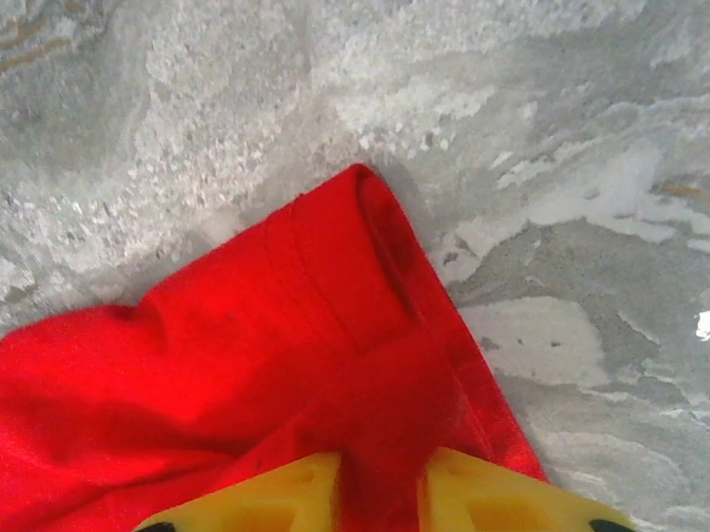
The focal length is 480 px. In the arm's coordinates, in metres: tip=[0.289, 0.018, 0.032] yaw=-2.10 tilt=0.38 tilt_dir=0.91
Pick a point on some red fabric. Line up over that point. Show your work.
Red fabric: at (314, 337)
Where the gripper would land: (382, 471)
Gap right in the image ≈ -0.017 m
Gap up in the image ≈ 0.023 m
Image right, in the arm's axes = (cos(yaw), sin(yaw)) = (cos(-2.10), sin(-2.10)) = (-0.505, -0.863)
Image up, in the arm's axes = (-sin(yaw), cos(yaw)) = (0.863, -0.505)
Move = gap right * image right + gap up * image up = -0.017 * (-0.505, -0.863) + 0.023 * (0.863, -0.505) = (0.028, 0.003) m
Target = tip + move = (0.289, 0.018) + (0.028, 0.003) = (0.317, 0.021) m
Distance to move = sqrt(0.028^2 + 0.003^2) = 0.028 m
Lined up already (within 0.02 m)? 0.028 >= 0.02, so no
